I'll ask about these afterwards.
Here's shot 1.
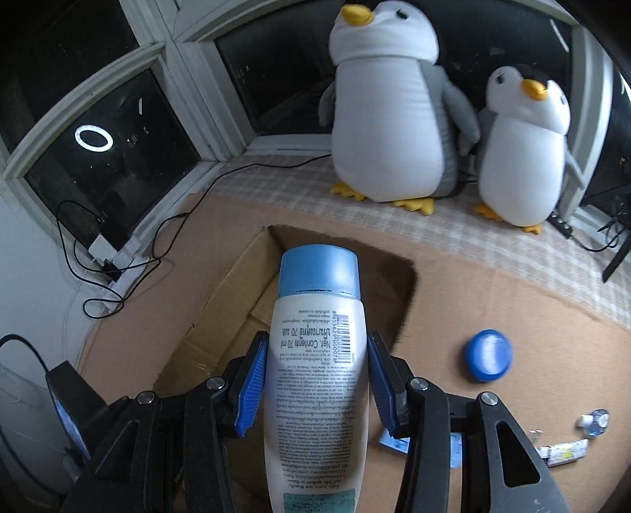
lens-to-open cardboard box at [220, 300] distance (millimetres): 231
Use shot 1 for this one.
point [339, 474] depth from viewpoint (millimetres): 75
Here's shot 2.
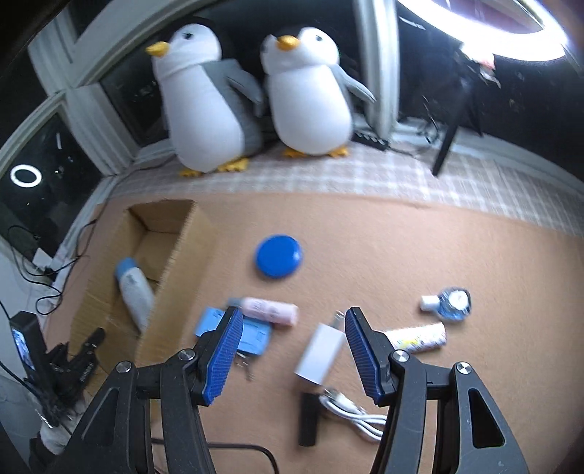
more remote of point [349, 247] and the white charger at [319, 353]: point [349, 247]
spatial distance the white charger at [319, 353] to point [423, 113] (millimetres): 414
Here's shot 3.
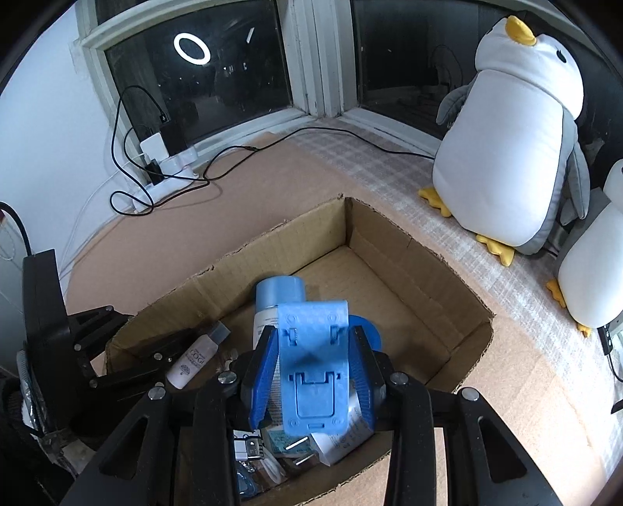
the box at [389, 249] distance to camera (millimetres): 199
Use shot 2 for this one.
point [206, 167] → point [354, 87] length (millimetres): 278
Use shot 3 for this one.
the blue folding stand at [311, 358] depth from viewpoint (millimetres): 115
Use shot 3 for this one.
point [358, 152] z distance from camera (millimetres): 373
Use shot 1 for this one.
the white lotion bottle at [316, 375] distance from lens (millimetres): 92
